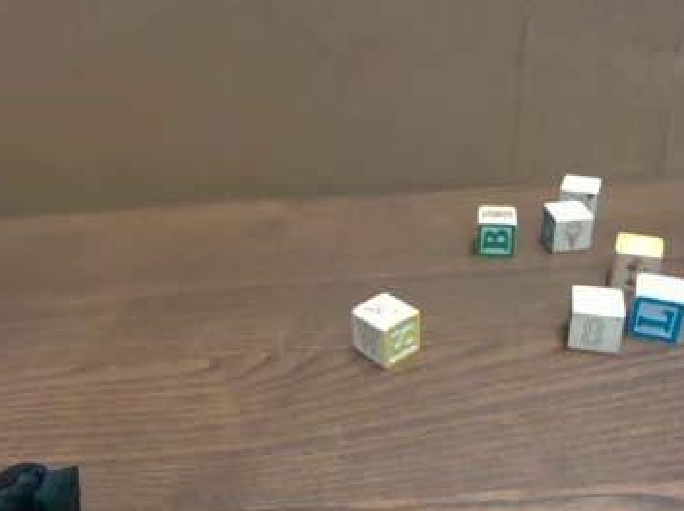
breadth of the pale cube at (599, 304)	3 cm.
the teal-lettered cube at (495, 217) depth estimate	49 cm.
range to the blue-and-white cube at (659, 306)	38 cm.
